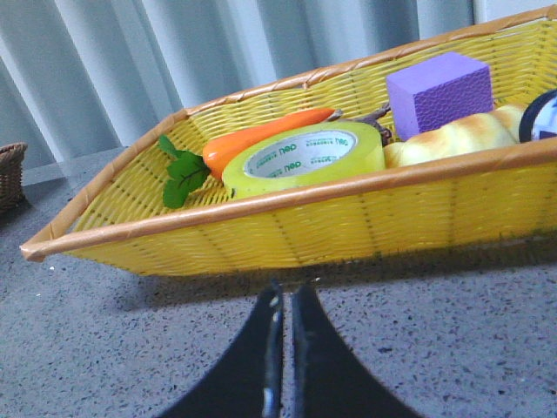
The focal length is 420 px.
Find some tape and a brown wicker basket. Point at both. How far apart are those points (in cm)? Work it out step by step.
Tape: at (325, 151), depth ≈ 33.1 cm
Brown wicker basket: at (12, 152), depth ≈ 55.2 cm
Gap across the image ≈ 38.1 cm
Depth gap = 55.2 - 33.1 = 22.1 cm
Distance = sqrt(gap across the image^2 + depth gap^2) = sqrt(38.1^2 + 22.1^2) = 44.0 cm
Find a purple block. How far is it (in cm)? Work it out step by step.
Position in the image: (444, 89)
Edge pixels: (392, 107), (489, 74)
Apparent span = sqrt((489 - 392)^2 + (107 - 74)^2) = 102 px
Physical span ≈ 7.9 cm
Distance = focal length * physical span / apparent span = 420 * 7.9 / 102 = 32.5 cm
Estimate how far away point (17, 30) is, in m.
0.669
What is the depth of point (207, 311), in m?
0.263
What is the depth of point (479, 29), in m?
0.405
